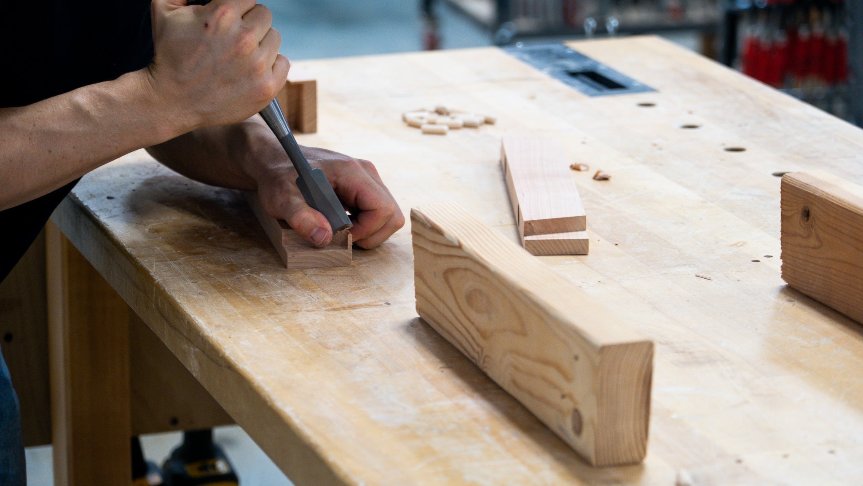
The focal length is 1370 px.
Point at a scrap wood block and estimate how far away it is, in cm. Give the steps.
Pixel: (535, 335)
Edge pixels: (411, 218), (646, 441)
Span in the image = √((646 - 411)² + (441 - 218)²) = 324 px
Physical span ≈ 23.0 cm
Distance = focal length · physical span / span in the image = 1370 · 23.0 / 324 = 97.3 cm
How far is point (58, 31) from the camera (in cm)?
125.6
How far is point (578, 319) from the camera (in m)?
0.932
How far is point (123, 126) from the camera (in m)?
1.113
